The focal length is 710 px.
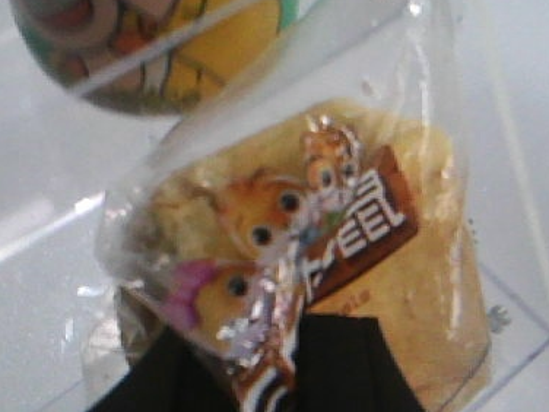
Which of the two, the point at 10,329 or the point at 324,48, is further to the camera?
the point at 10,329

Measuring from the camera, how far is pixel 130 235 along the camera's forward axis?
103 millimetres

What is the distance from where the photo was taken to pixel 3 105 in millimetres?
413

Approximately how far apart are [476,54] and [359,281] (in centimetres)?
35.8

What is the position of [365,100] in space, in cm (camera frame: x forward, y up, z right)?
(13.7, 2.0, 1.8)

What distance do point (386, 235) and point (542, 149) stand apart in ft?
1.023

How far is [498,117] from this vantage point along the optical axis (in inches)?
16.64

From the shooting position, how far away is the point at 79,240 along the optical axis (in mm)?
364

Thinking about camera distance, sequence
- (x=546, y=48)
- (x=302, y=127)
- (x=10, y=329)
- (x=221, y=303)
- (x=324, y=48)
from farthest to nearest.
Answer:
(x=546, y=48) > (x=10, y=329) > (x=324, y=48) > (x=302, y=127) > (x=221, y=303)

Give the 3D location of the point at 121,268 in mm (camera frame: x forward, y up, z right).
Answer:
(101, -9, -21)

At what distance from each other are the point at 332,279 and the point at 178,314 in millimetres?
37

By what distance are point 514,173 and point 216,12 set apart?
0.969ft

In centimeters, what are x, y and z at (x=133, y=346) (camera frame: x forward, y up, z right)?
(11.5, -2.3, -2.3)

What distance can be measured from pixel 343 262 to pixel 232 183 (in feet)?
0.099

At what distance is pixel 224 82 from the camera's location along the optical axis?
0.510ft

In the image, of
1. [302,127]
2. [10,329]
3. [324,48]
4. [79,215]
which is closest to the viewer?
[302,127]

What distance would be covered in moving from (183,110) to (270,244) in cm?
7.3

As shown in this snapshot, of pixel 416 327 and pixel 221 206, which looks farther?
pixel 416 327

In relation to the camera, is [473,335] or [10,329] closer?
[473,335]

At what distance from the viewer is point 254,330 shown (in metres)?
0.094

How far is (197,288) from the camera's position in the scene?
0.313 feet

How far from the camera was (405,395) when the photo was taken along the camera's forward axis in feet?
0.306

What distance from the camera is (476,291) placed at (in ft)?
0.490
